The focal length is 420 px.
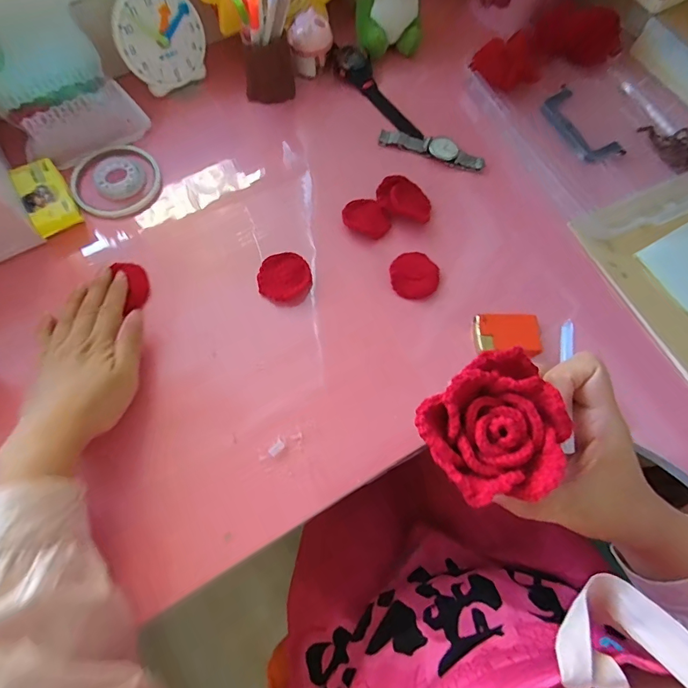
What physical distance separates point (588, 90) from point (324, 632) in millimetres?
701

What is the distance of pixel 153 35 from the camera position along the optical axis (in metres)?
0.434

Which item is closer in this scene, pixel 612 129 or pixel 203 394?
pixel 612 129

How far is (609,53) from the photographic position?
0.518 meters

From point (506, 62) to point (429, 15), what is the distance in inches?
9.76

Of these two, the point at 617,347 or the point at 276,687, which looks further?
the point at 617,347

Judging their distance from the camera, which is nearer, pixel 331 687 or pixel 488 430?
pixel 488 430

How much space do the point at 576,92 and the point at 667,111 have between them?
122mm

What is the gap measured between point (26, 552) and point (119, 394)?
12.1 cm

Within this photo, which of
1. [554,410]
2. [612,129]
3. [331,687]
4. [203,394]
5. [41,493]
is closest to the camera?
[554,410]

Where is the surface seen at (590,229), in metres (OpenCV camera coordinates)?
(0.249, -0.116, 0.424)

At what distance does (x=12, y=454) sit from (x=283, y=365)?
0.676 meters

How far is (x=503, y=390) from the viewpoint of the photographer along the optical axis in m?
0.226

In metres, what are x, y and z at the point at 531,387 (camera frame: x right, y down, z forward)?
(0.097, 0.022, 0.218)

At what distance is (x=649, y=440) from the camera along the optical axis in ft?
2.450

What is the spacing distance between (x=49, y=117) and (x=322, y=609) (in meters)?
0.597

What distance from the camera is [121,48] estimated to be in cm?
43.1

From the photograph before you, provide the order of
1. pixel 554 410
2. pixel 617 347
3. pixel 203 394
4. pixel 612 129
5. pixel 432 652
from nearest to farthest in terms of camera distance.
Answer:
pixel 554 410
pixel 432 652
pixel 612 129
pixel 617 347
pixel 203 394

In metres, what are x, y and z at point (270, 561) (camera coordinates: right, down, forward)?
(-0.186, 0.547, 1.056)

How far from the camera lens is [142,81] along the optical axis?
46.4 centimetres

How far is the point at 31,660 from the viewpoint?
0.225m

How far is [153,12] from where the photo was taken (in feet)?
1.387

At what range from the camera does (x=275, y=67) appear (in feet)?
1.526
